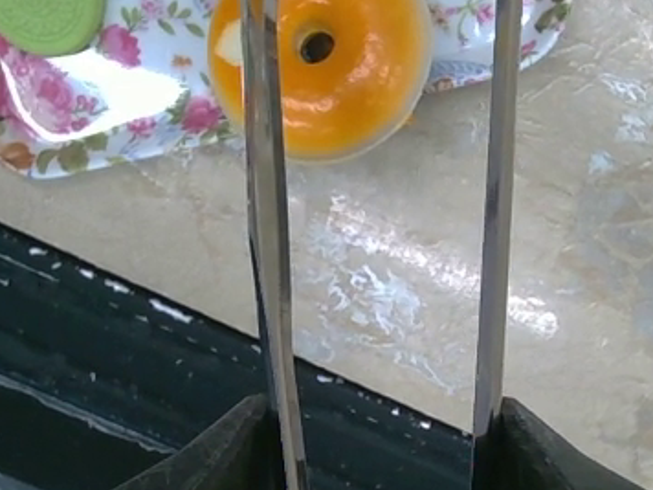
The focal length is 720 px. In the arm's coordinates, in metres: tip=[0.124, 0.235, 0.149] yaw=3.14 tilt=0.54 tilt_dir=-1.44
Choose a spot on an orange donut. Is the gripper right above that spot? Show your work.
Orange donut: at (353, 11)
Going straight down, the gripper lands at: (416, 253)
Error right in the image ~ -0.017 m
Error up in the image ~ 0.084 m
Image right, in the arm's axes = (cos(yaw), sin(yaw)) = (cos(3.14), sin(3.14)) = (-1.000, 0.002)
Image up, in the arm's axes = (-sin(yaw), cos(yaw)) = (-0.002, -1.000)
Move = error right * image right + error up * image up = -0.017 * (-1.000, 0.002) + 0.084 * (-0.002, -1.000) = (0.017, -0.084) m
Target = tip + move = (0.124, 0.235) + (0.017, -0.084) = (0.141, 0.151) m
Length of the move = sqrt(0.017**2 + (-0.084)**2) = 0.086 m
Lined up (within 0.02 m)? 0.086 >= 0.02, so no
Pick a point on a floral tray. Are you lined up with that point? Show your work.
Floral tray: at (125, 100)
Going straight down, the gripper lands at: (416, 253)
Error right in the image ~ -0.106 m
Error up in the image ~ 0.058 m
Image right, in the arm's axes = (cos(yaw), sin(yaw)) = (cos(3.14), sin(3.14)) = (-1.000, 0.002)
Image up, in the arm's axes = (-sin(yaw), cos(yaw)) = (-0.002, -1.000)
Move = error right * image right + error up * image up = -0.106 * (-1.000, 0.002) + 0.058 * (-0.002, -1.000) = (0.106, -0.058) m
Target = tip + move = (0.124, 0.235) + (0.106, -0.058) = (0.230, 0.177) m
Length of the move = sqrt(0.106**2 + (-0.058)**2) = 0.121 m
Lined up (within 0.02 m)? 0.121 >= 0.02, so no
